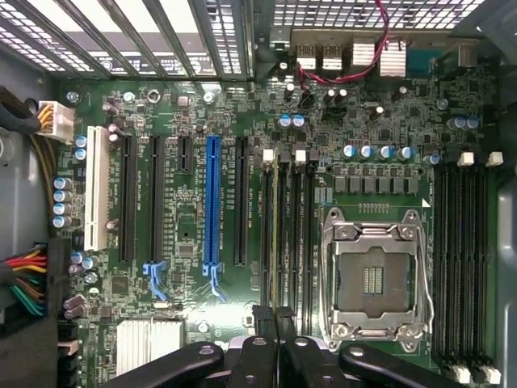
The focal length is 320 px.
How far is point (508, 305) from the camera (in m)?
0.222
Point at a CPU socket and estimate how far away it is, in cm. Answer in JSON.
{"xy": [374, 284], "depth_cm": 22.8}
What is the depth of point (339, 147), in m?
0.232
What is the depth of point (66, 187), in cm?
22.8
